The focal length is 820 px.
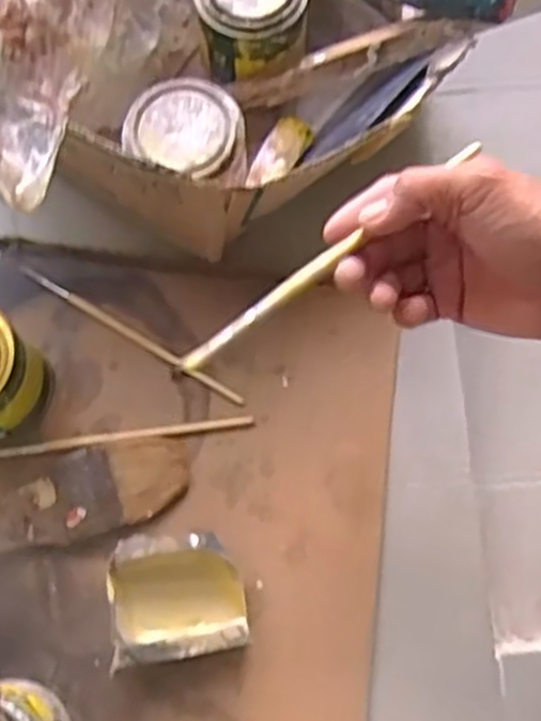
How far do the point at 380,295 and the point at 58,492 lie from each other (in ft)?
0.819

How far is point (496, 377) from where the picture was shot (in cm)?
57.5

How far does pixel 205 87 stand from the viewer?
0.509 meters

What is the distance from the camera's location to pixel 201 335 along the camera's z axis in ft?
1.837

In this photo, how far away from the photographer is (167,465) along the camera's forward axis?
52.5 centimetres

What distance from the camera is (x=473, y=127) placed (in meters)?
0.658

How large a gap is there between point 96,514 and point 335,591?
0.523 feet

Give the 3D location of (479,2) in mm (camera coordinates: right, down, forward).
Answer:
(123, -209, 491)

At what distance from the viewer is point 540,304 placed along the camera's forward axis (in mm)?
395

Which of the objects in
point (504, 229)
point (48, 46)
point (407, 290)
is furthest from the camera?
point (48, 46)

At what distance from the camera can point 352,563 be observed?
52.3 centimetres

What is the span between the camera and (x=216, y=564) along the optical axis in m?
0.504

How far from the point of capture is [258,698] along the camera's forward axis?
1.623ft

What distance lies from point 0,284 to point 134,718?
297mm

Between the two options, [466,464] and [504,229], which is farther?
[466,464]

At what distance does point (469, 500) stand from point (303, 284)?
238mm

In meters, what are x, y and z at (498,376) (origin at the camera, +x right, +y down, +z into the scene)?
(0.161, 0.013, 0.576)

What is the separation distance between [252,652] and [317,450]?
135mm

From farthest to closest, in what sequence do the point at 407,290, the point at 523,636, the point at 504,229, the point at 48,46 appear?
the point at 523,636
the point at 48,46
the point at 407,290
the point at 504,229

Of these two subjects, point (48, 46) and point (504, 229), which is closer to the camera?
point (504, 229)

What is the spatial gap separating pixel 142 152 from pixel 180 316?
113mm

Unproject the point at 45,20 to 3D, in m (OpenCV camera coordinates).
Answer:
(-0.129, -0.194, 0.480)

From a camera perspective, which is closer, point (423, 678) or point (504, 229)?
point (504, 229)
